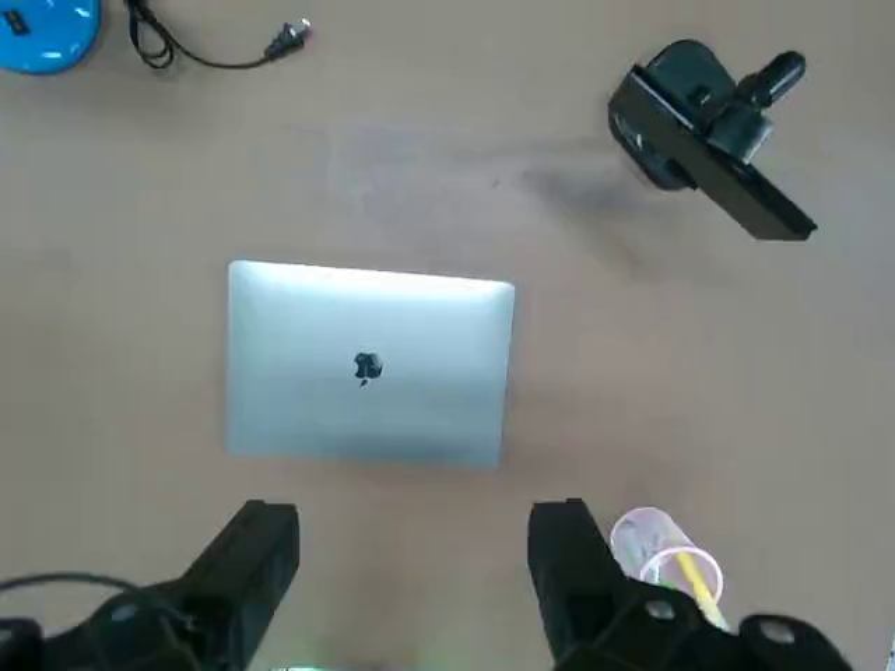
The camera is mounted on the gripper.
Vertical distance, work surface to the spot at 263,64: 0.0 inches.
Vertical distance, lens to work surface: 23.3 inches.
